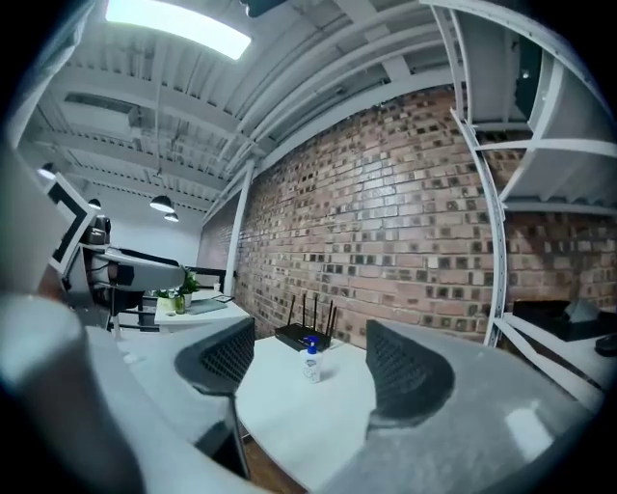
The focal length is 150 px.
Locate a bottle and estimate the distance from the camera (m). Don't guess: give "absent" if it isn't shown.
<310, 364>, 0.38 metres
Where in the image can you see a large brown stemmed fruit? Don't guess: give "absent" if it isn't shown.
absent
